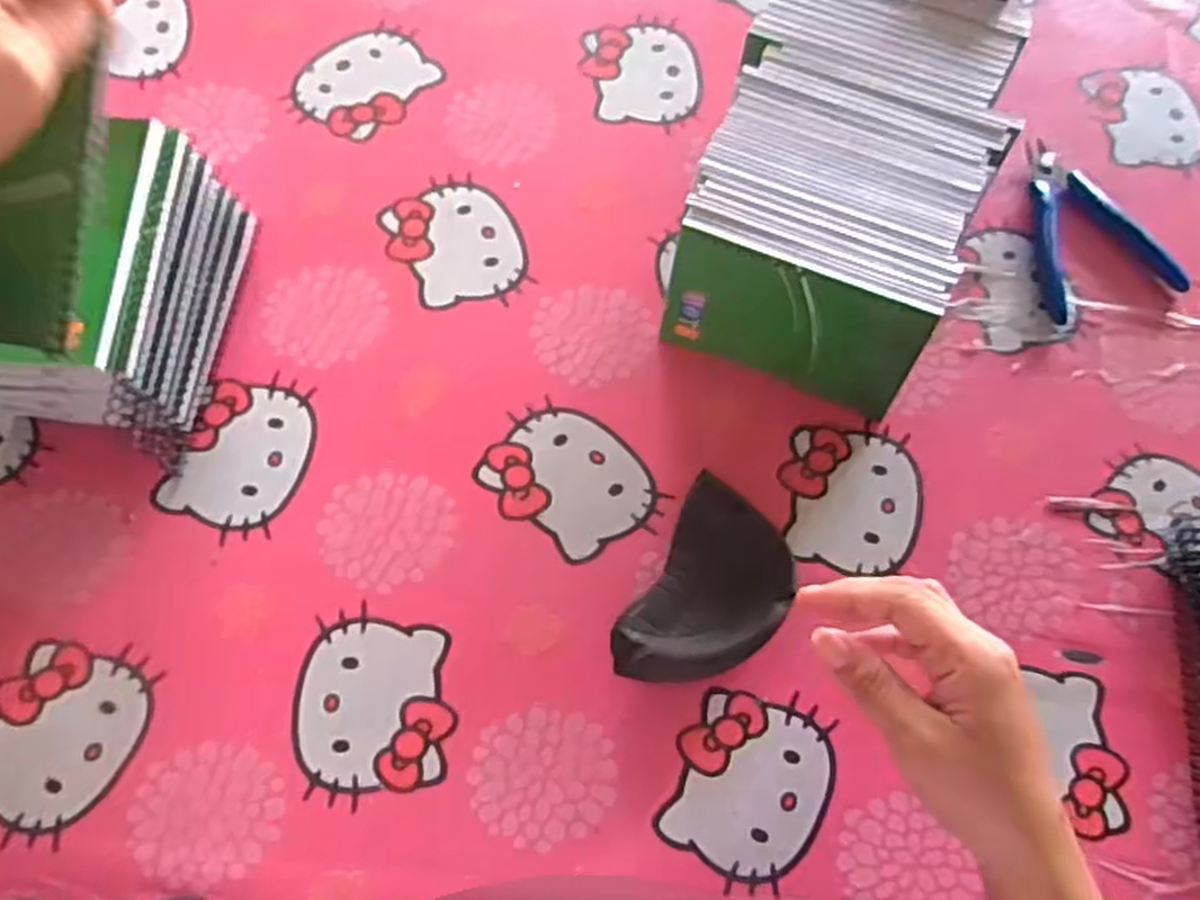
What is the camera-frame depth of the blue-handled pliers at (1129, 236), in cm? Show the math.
Edges: (1035, 151), (1188, 292)
Actual span parallel to the image plane ≈ 12.3 cm
Span in pixels = √((1188 - 1035)² + (292 - 151)²) = 208 px
Focal length ≈ 880 px
Distance from the camera = focal length × actual span / span in pixels = 880 × 12.3 / 208 = 52.0 cm
